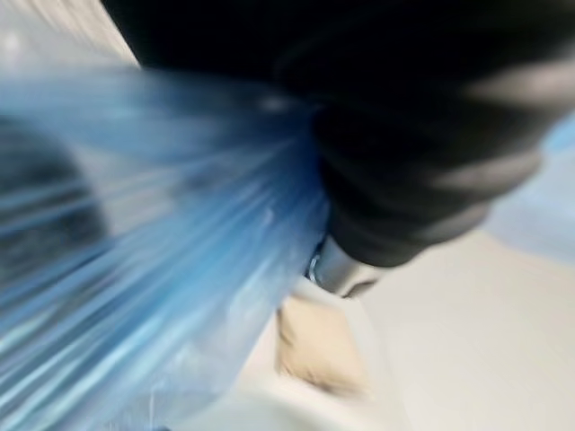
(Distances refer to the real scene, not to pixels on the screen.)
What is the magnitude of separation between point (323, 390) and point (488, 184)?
82.1 centimetres

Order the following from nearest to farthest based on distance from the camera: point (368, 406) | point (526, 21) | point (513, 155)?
1. point (526, 21)
2. point (513, 155)
3. point (368, 406)

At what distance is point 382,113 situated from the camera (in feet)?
0.216

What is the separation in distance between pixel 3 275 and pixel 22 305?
1.6 cm

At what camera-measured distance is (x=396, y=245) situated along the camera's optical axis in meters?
0.105

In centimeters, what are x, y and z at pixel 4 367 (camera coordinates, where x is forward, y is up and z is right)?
(11.3, -5.6, -11.8)

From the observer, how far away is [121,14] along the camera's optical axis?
0.091 metres

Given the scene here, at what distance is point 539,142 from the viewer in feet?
0.208

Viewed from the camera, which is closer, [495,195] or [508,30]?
[508,30]

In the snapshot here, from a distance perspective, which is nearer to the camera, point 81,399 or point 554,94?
point 554,94

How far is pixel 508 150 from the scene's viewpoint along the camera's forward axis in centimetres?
6.4

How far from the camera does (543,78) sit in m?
0.049

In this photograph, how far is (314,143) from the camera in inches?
3.79

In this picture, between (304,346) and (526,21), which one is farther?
(304,346)

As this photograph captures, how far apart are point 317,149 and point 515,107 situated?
2.13 inches

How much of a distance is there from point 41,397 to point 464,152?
185 millimetres

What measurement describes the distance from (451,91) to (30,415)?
0.187 m

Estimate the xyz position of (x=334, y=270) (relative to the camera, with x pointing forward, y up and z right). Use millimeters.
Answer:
(143, -20, 21)

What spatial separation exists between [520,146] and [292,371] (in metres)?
0.827

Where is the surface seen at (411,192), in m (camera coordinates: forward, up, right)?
(0.080, 0.011, 0.033)

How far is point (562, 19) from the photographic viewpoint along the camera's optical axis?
62 mm

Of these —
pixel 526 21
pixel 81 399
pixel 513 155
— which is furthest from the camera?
pixel 81 399

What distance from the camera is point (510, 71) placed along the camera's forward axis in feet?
0.159
